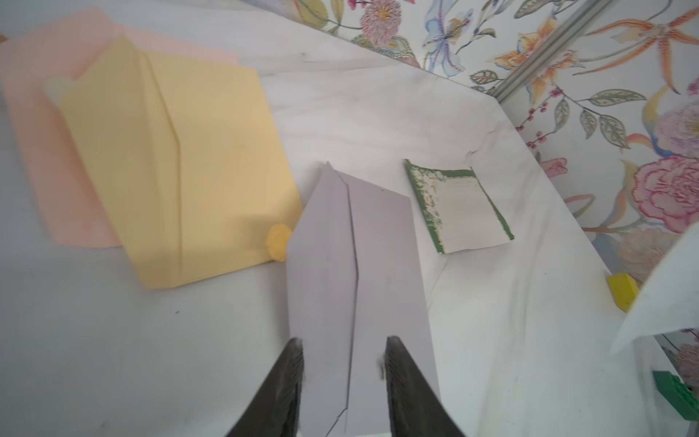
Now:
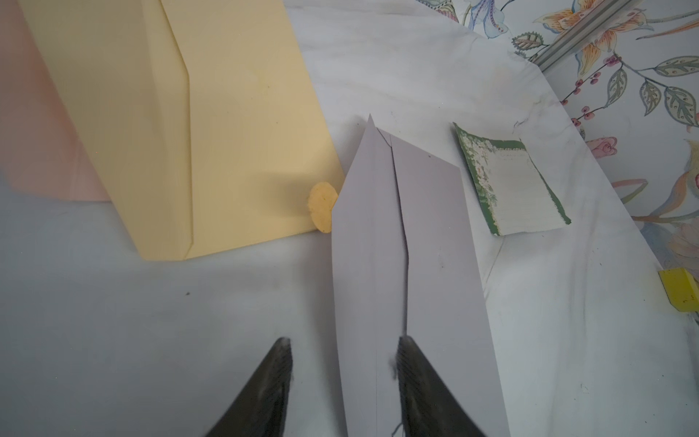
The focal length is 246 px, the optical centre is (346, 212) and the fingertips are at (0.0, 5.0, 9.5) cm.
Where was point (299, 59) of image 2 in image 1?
[269, 120]
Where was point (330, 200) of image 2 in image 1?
[285, 237]
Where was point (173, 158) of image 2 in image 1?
[167, 209]
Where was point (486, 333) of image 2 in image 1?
[427, 337]
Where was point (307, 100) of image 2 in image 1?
[274, 153]
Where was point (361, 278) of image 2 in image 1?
[315, 296]
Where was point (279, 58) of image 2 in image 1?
[253, 121]
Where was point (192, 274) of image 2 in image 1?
[182, 298]
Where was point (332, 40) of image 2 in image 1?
[300, 99]
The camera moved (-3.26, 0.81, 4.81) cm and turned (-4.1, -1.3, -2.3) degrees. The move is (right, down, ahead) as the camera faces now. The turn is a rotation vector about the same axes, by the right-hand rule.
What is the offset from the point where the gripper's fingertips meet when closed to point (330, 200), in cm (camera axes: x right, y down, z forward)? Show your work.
In image 1: (285, 237)
Lens distortion: small
Without the rotation = (285, 237) rotated by (4.1, 1.3, 2.3) degrees = (291, 217)
Shift in x = 291 - 330 = -39 px
Pixels from centre = 291 - 346 = -55 px
Depth = (focal length * move right - pixels from centre * move ahead) / shift = (246 * (-3.26) - (-55) * 4.81) / (-39) = (-801.96 - (-264.55)) / (-39) = -537.41 / (-39) = 13.8 cm
Right of the camera = (x - centre x) * depth / focal length = (330 - 346) * 13.8 / 246 = -0.9 cm
Down from the camera = (y - centre y) * depth / focal length = (200 - 212) * 13.8 / 246 = -0.7 cm
From the fingertips = (right, down, depth) - fingertips = (-0.9, -0.7, 13.8) - (0.0, 5.0, 9.5) = (-0.9, -5.7, 4.3) cm
Between the fingers? no
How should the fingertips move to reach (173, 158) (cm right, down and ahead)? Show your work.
In image 1: (167, 209)
Lens distortion: small, but non-square pixels can throw off triangulation
Estimated depth: about 13.5 cm
Right of the camera: about -9.5 cm
Down from the camera: about -2.8 cm
From the fingertips = (right, down, depth) - fingertips = (-9.5, -2.8, 13.5) - (0.0, 5.0, 9.5) = (-9.5, -7.8, 4.0) cm
Between the fingers? no
